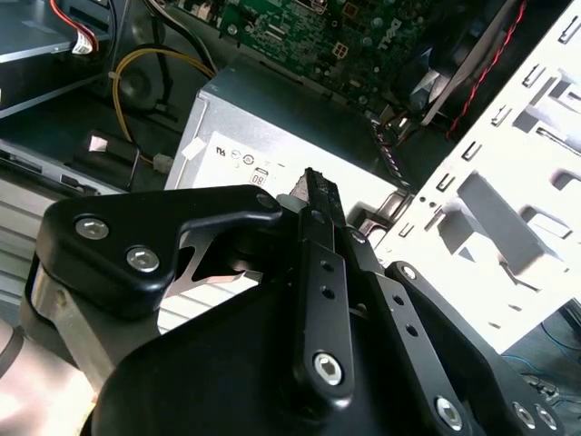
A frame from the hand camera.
[request] How far away does pixel (553, 199) sit from the point where this was shot?
A: 144 centimeters
B: 75 centimeters
C: 20 centimeters
D: 39 centimeters
[reply] D: 39 centimeters
[request] If I'm looking through this camera, how far away is pixel (65, 219)?
A: 2 centimeters
B: 4 centimeters
C: 7 centimeters
D: 14 centimeters
[reply] C: 7 centimeters
[request] What depth would a depth sensor at the camera report for pixel (64, 274)?
A: 14 centimeters
B: 7 centimeters
[reply] B: 7 centimeters
[request] distance pixel (86, 151) and pixel (152, 271)
A: 104 centimeters
B: 33 centimeters
C: 18 centimeters
D: 58 centimeters
[reply] C: 18 centimeters
[request] Could you figure out which of pixel (373, 45) and pixel (497, 155) is farther away?
A: pixel (373, 45)
B: pixel (497, 155)
[reply] B: pixel (497, 155)
